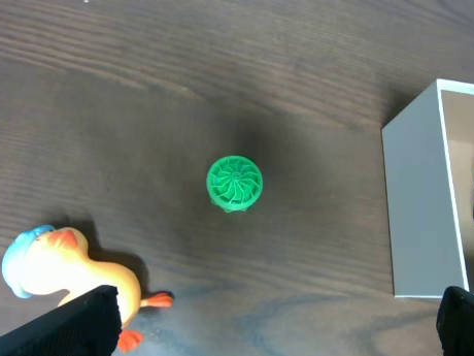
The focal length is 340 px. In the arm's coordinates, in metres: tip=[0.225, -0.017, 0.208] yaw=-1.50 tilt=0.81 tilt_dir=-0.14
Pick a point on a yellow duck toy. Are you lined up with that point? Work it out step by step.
Yellow duck toy: pixel (48, 266)
Going straight down, the gripper lands at: (221, 301)
Error right in the picture: about -0.130 m
Error up in the picture: about 0.022 m
Picture right, in the arm's axes = (cos(yaw), sin(yaw)) = (cos(-1.50), sin(-1.50)) = (0.071, -0.997)
Picture up, in the arm's axes = (-sin(yaw), cos(yaw)) = (0.997, 0.071)
Move = error right * picture right + error up * picture up = -0.130 * (0.071, -0.997) + 0.022 * (0.997, 0.071) = (0.013, 0.131) m
Goal = tip + move = (0.225, -0.017) + (0.013, 0.131) = (0.238, 0.114) m
Distance to move = sqrt(0.013^2 + 0.131^2) = 0.132 m
Lined up (within 0.02 m)? 0.132 >= 0.02, so no
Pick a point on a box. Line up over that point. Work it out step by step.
Box: pixel (465, 123)
Going straight down, the gripper lands at: (221, 301)
Error right in the picture: about 0.242 m
Error up in the picture: about 0.180 m
Picture right, in the arm's axes = (cos(yaw), sin(yaw)) = (cos(-1.50), sin(-1.50)) = (0.071, -0.997)
Picture up, in the arm's axes = (-sin(yaw), cos(yaw)) = (0.997, 0.071)
Move = error right * picture right + error up * picture up = 0.242 * (0.071, -0.997) + 0.180 * (0.997, 0.071) = (0.197, -0.228) m
Goal = tip + move = (0.225, -0.017) + (0.197, -0.228) = (0.422, -0.245) m
Distance to move = sqrt(0.197^2 + (-0.228)^2) = 0.301 m
Lined up to begin with (within 0.02 m)? 0.301 >= 0.02, so no
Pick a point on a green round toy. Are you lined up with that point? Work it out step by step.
Green round toy: pixel (234, 180)
Going straight down, the gripper lands at: (221, 301)
Error right in the picture: about 0.003 m
Error up in the picture: about 0.104 m
Picture right, in the arm's axes = (cos(yaw), sin(yaw)) = (cos(-1.50), sin(-1.50)) = (0.071, -0.997)
Picture up, in the arm's axes = (-sin(yaw), cos(yaw)) = (0.997, 0.071)
Move = error right * picture right + error up * picture up = 0.003 * (0.071, -0.997) + 0.104 * (0.997, 0.071) = (0.104, 0.004) m
Goal = tip + move = (0.225, -0.017) + (0.104, 0.004) = (0.329, -0.013) m
Distance to move = sqrt(0.104^2 + 0.004^2) = 0.104 m
Lined up (within 0.02 m)? 0.104 >= 0.02, so no
